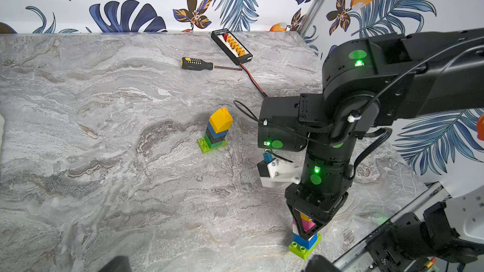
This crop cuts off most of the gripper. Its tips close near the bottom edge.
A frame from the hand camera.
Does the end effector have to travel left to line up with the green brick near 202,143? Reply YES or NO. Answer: YES.
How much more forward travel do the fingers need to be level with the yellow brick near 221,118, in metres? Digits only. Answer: 0.301
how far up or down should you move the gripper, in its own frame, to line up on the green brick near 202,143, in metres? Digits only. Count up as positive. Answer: -0.076
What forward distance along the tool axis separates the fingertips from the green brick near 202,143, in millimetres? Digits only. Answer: 336
